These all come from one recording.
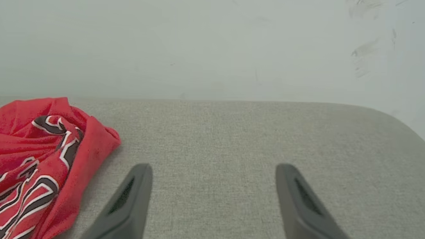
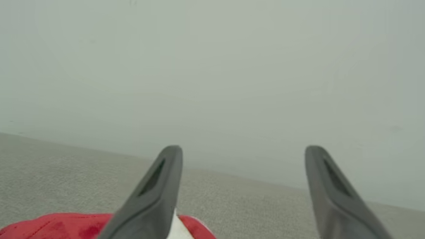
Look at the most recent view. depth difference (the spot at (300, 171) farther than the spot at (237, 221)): 27.7 cm
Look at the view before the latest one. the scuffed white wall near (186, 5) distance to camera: 55.5 cm
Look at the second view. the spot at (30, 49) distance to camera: 74.5 cm
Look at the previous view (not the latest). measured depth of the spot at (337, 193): 28.7 cm
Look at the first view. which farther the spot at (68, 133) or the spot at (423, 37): The spot at (423, 37)
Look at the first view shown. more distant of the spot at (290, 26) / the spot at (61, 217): The spot at (290, 26)
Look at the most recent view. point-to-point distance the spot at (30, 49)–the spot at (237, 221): 65.7 cm
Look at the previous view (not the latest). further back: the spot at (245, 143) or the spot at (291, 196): The spot at (245, 143)
